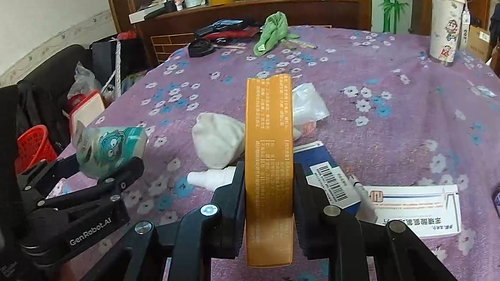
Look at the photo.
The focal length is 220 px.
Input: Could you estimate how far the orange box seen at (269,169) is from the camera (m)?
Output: 0.10
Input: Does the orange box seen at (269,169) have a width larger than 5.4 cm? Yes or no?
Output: No.
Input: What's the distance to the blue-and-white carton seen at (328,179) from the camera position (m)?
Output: 0.16
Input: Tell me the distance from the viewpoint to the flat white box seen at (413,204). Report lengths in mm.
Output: 144
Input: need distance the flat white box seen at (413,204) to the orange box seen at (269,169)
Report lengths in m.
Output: 0.14
